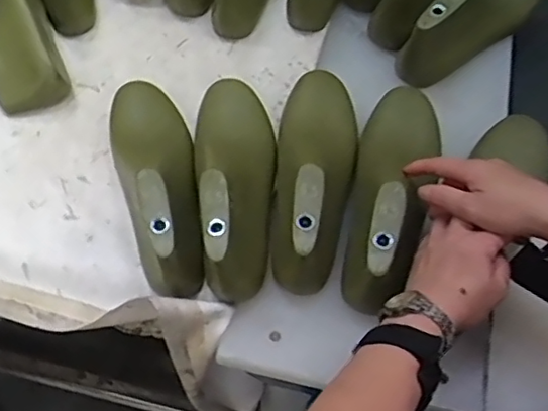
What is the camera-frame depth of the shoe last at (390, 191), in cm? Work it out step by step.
Edge pixels: (415, 87), (359, 311)
Real size parallel to the image plane ≈ 22.8 cm
Size in the image = √((415 − 359)² + (311 − 87)²) = 231 px
Focal length ≈ 630 px
Depth = focal length × real size ÷ size in the image = 630 × 22.8 ÷ 231 = 62.2 cm
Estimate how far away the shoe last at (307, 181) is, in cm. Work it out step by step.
Edge pixels: (322, 69), (303, 294)
Real size parallel to the image plane ≈ 22.4 cm
Size in the image = √((322 − 303)² + (294 − 69)²) = 226 px
Depth = focal length × real size ÷ size in the image = 630 × 22.4 ÷ 226 = 62.4 cm
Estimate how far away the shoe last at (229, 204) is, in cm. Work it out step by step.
Edge pixels: (234, 78), (234, 303)
Real size parallel to the image plane ≈ 22.3 cm
Size in the image = 303 − 78 = 225 px
Depth = focal length × real size ÷ size in the image = 630 × 22.3 ÷ 225 = 62.4 cm
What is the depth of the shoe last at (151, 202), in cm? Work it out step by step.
Edge pixels: (137, 79), (182, 298)
Real size parallel to the image plane ≈ 22.4 cm
Size in the image = √((182 − 137)² + (298 − 79)²) = 224 px
Depth = focal length × real size ÷ size in the image = 630 × 22.4 ÷ 224 = 63.0 cm
